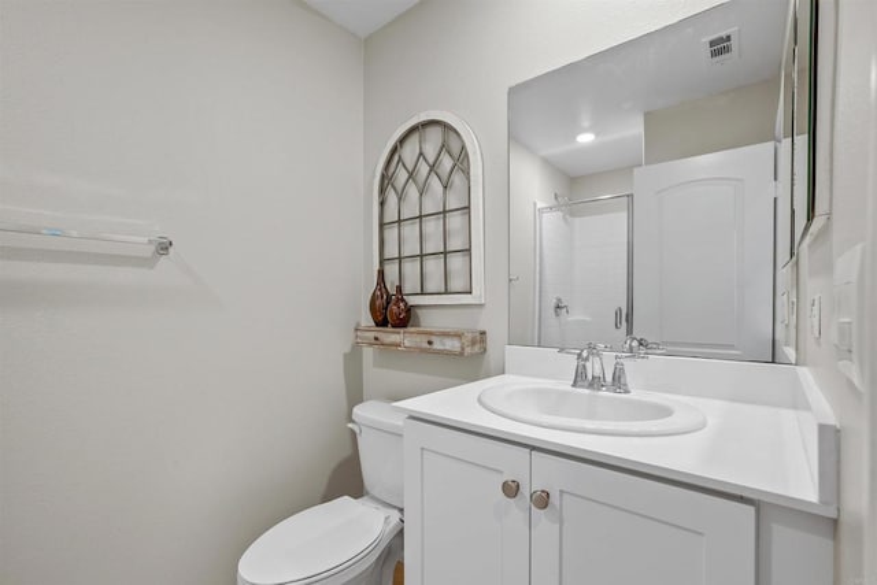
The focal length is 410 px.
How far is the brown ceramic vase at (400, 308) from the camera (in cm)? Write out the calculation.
Opposite edges: (399, 284), (399, 328)
Actual size ≈ 18.2 cm
Size in pixels = 328 − 284 = 44 px
Depth = focal length × actual size / size in pixels = 410 × 18.2 / 44 = 169.6 cm
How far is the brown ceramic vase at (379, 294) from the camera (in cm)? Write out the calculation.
Opposite edges: (382, 268), (377, 326)
Actual size ≈ 24.9 cm
Size in pixels = √((382 − 377)² + (326 − 268)²) = 58 px
Depth = focal length × actual size / size in pixels = 410 × 24.9 / 58 = 176.0 cm
